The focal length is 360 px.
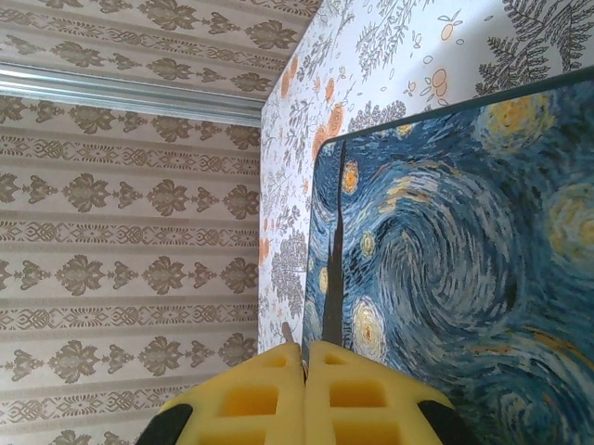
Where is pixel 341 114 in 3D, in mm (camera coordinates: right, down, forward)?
(37, -97, 325)

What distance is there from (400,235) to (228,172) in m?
0.627

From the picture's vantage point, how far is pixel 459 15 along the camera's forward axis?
189 mm

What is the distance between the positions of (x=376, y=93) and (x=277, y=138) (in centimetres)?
28.3

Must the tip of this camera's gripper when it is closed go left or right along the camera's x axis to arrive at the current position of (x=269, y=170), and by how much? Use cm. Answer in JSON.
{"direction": "left", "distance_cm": 4.9}

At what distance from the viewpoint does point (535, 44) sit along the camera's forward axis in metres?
0.147

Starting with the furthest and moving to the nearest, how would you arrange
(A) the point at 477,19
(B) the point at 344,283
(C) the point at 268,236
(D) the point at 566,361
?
(C) the point at 268,236 → (A) the point at 477,19 → (B) the point at 344,283 → (D) the point at 566,361

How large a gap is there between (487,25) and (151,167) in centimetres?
61.2

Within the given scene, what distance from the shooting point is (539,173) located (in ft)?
0.259

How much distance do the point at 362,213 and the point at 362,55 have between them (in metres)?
0.210

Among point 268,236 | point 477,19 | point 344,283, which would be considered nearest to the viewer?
point 344,283

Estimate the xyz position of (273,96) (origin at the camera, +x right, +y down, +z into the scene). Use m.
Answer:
(-0.042, -0.198, 0.572)

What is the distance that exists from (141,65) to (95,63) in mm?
73

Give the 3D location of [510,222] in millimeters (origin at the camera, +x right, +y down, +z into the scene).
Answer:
(50, 0, 85)

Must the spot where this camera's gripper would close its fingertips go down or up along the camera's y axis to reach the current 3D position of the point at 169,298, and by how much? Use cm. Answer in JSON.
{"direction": "down", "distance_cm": 10.3}

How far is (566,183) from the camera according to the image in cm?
7.4

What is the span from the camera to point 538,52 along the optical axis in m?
0.146

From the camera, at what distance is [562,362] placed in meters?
0.072

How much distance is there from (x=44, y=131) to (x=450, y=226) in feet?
2.367

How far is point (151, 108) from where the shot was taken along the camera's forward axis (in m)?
0.665

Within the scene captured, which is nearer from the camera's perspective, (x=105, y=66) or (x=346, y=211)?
(x=346, y=211)

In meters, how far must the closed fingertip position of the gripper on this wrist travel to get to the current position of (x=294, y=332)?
0.343

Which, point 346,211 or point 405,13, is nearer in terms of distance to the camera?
point 346,211

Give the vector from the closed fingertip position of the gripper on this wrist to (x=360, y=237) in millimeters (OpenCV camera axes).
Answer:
(21, -30, 37)

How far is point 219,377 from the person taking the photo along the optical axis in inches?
2.87

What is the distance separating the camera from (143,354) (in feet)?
2.062
